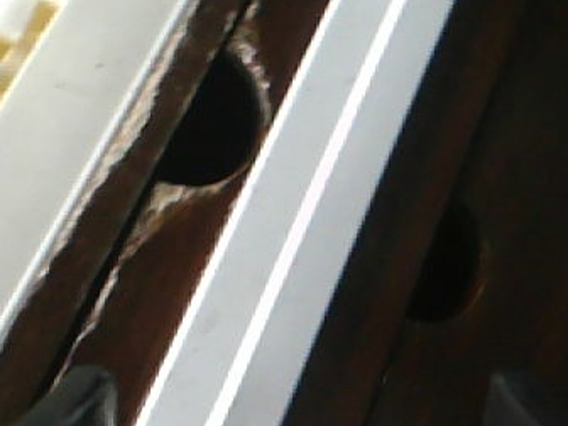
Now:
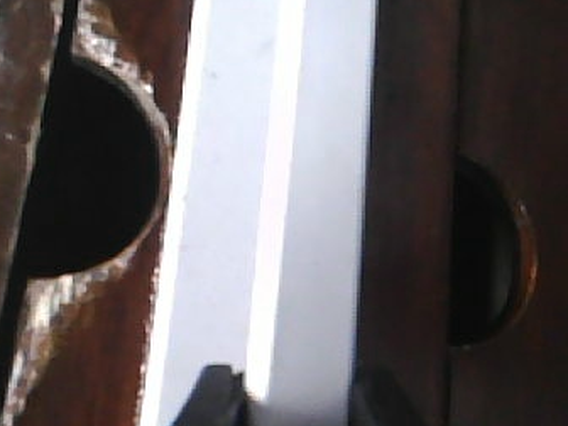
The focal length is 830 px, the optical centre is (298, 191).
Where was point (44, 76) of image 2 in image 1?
[209, 58]
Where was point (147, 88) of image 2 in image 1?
[266, 85]
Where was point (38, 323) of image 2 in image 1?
[156, 208]
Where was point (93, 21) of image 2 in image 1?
[247, 33]
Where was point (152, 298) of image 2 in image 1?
[227, 216]
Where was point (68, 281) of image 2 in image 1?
[180, 189]
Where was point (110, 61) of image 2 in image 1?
[248, 61]
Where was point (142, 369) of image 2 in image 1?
[206, 258]
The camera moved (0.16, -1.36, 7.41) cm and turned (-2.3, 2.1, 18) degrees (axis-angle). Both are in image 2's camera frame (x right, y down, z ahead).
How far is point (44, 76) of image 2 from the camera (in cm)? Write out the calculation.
Same point in image 1: (209, 58)
Lens distortion: small
Corrected for the turn = (209, 58) rotated by (2.3, -2.1, -18) degrees = (135, 63)
Shift in x = 135 - 44 = 91 px
Pixels from centre = 135 - 298 = -163 px
Depth = (focal length * move right - pixels from centre * move ahead) / shift = (830 * 0.16 - (-163) * 7.41) / 91 = (132.8 - (-1207.83)) / 91 = 1340.63 / 91 = 14.7 cm
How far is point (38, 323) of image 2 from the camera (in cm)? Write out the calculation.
Same point in image 1: (156, 208)
Lens distortion: small
Corrected for the turn = (156, 208) rotated by (2.3, -2.1, -18) degrees = (132, 223)
Shift in y = 223 - 323 = -100 px
Pixels from centre = 223 - 191 = 32 px
Depth = (focal length * move down - pixels from centre * move ahead) / shift = (830 * (-1.36) - 32 * 7.41) / (-100) = (-1128.8 - 237.12) / (-100) = -1365.92 / (-100) = 13.7 cm
